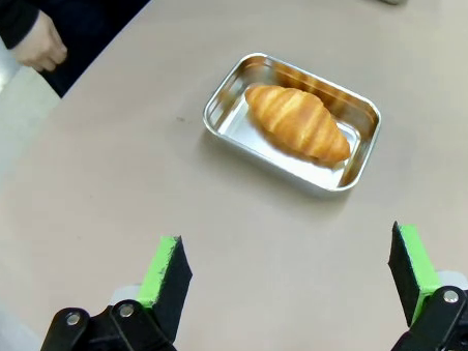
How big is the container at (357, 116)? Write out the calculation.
True size ≈ 20.0 cm
Edges: (219, 85), (368, 159)
Size in the image = sqrt((368 - 219)^2 + (159 - 85)^2) = 166 px
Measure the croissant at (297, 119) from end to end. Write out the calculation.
True size ≈ 14.3 cm
Edges: (245, 94), (348, 145)
Size in the image = sqrt((348 - 245)^2 + (145 - 94)^2) = 115 px
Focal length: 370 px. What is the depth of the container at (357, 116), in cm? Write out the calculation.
Distance from the camera = focal length * true size / size in the image = 370 * 20.0 / 166 = 44.6 cm
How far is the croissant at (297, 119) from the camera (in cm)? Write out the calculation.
Distance from the camera = focal length * true size / size in the image = 370 * 14.3 / 115 = 46.0 cm
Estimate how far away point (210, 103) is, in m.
0.434
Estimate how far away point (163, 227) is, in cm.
39.7
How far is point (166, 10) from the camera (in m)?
0.550
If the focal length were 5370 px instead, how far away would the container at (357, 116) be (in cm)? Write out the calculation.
Distance from the camera = focal length * true size / size in the image = 5370 * 20.0 / 166 = 647.0 cm
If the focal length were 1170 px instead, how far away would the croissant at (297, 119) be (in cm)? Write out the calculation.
Distance from the camera = focal length * true size / size in the image = 1170 * 14.3 / 115 = 145.5 cm
